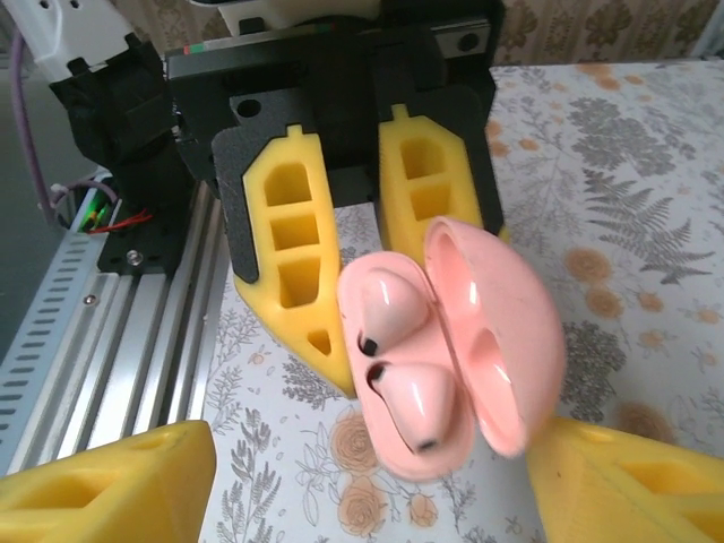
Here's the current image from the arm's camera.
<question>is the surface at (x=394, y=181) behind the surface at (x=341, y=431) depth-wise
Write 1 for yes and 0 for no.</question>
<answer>0</answer>
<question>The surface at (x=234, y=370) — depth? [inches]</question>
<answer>13.2 inches</answer>
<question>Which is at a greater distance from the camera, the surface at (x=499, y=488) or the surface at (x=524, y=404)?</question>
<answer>the surface at (x=499, y=488)</answer>
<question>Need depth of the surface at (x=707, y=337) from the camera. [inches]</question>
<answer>13.6 inches</answer>
